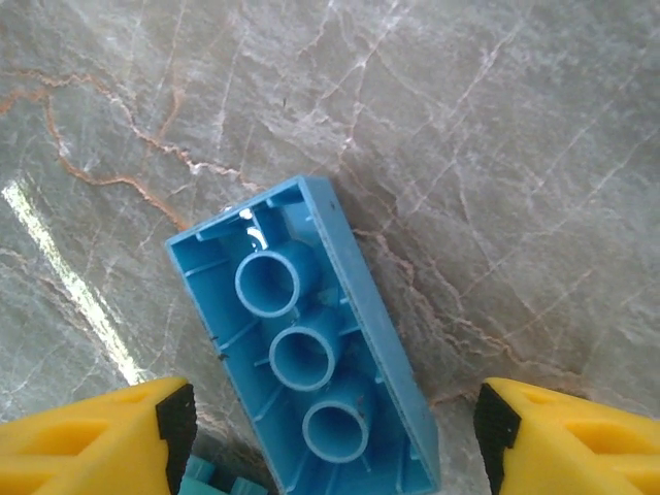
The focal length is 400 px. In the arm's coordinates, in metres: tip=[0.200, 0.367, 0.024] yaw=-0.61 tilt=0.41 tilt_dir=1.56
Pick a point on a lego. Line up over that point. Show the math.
Lego: at (281, 286)
Spot straight below the gripper: (335, 395)
Gap right in the picture ≈ -0.012 m
Gap up in the picture ≈ 0.026 m
Picture right, in the arm's axes = (cos(yaw), sin(yaw)) = (cos(-0.61), sin(-0.61)) = (0.820, -0.573)
Picture up, in the arm's axes = (-sin(yaw), cos(yaw)) = (0.573, 0.820)
Move = gap right * picture right + gap up * picture up = -0.012 * (0.820, -0.573) + 0.026 * (0.573, 0.820) = (0.005, 0.028) m
New position = tip + move = (0.200, 0.367) + (0.005, 0.028) = (0.205, 0.395) m
Length of the move = sqrt(0.005^2 + 0.028^2) = 0.028 m
Lined up before moving (within 0.02 m)? 0.028 >= 0.02, so no
